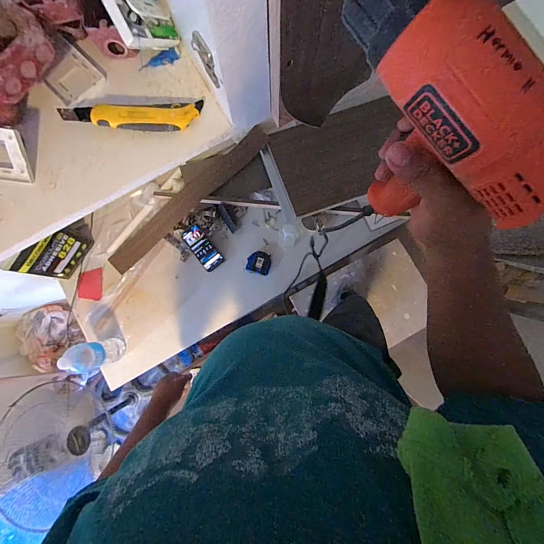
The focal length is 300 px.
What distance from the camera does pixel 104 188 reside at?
1.387 ft

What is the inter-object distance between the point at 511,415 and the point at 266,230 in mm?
821

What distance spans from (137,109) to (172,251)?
64.5 centimetres

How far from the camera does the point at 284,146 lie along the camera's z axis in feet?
3.32

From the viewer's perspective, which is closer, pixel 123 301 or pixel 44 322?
pixel 123 301

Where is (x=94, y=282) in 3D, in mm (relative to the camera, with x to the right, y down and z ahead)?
(-611, 36, 1016)

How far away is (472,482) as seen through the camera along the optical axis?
0.18 metres

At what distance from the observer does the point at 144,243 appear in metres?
1.00

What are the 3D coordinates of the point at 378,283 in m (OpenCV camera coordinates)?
(0.500, 0.054, 1.391)

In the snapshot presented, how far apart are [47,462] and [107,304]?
2.140 feet

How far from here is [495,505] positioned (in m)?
0.17

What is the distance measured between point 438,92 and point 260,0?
21.0cm

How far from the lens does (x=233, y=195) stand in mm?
1033

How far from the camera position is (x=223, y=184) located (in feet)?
3.39

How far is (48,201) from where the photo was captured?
0.41 meters

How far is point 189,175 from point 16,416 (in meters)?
1.02

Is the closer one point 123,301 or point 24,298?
point 123,301

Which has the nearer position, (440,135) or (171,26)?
(440,135)

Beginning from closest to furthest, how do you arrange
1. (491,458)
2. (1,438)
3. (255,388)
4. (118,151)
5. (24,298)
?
(491,458) < (255,388) < (118,151) < (1,438) < (24,298)

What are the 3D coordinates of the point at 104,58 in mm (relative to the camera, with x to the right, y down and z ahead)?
(-247, -316, 437)

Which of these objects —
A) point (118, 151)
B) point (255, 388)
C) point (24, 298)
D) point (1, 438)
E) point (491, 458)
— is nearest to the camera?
point (491, 458)

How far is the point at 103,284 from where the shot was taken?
1006 millimetres

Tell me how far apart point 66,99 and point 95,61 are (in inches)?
2.87
